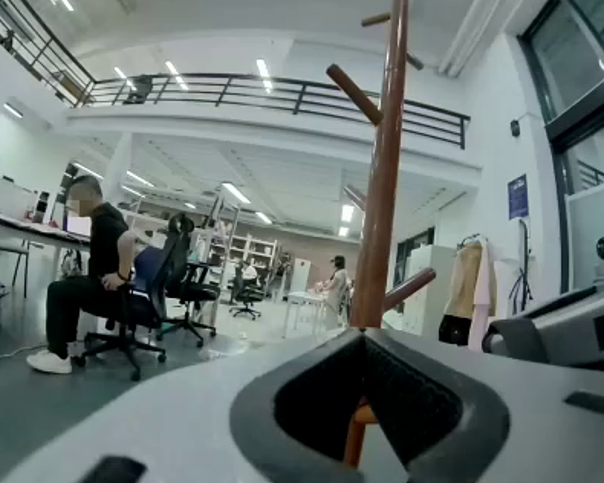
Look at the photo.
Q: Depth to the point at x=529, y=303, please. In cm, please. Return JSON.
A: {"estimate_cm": 121.9}
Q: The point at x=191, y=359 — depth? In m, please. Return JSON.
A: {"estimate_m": 1.948}
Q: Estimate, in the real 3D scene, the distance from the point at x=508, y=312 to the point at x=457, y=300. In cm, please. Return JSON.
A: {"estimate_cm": 41.3}
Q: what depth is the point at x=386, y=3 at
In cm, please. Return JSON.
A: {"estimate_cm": 207.9}
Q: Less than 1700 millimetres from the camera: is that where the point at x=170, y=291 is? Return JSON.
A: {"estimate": false}
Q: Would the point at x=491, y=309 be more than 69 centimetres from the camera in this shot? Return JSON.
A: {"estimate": true}
